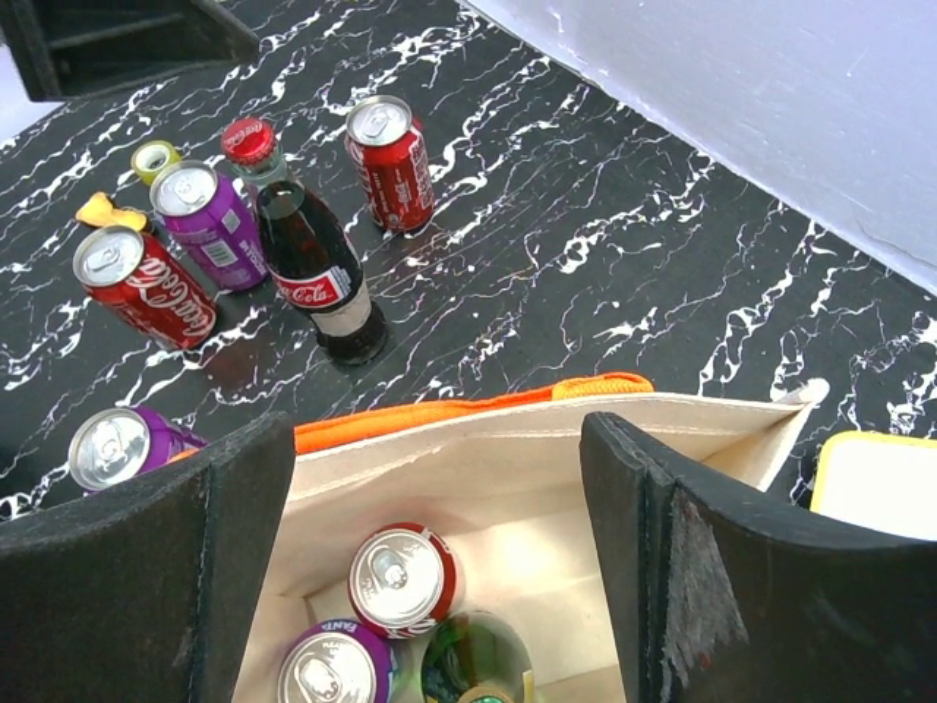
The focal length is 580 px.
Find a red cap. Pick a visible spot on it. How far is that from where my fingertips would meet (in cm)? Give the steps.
Where the fingertips would meet: pixel (438, 421), depth ≈ 14.9 cm
Red cap: pixel (249, 139), depth ≈ 29.3 cm
Forward = object depth - fingertip depth = 29.3 - 14.9 = 14.4 cm
Right of the fingertips ≈ -10.5 cm
Down from the fingertips ≈ -12.8 cm
Total distance = sqrt(forward^2 + right^2 + down^2) = sqrt(14.4^2 + (-10.5)^2 + (-12.8)^2) = 21.9 cm
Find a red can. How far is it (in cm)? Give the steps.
Pixel: (125, 270)
Edges: (84, 241), (212, 329)
Apparent size = sqrt((212 - 84)^2 + (329 - 241)^2) = 155 px
Real size ≈ 12.0 cm
Depth = focal length * real size / apparent size = 580 * 12.0 / 155 = 44.9 cm
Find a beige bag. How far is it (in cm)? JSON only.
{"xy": [521, 555], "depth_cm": 43.7}
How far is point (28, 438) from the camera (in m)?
0.499
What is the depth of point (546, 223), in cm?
55.5
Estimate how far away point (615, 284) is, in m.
0.525
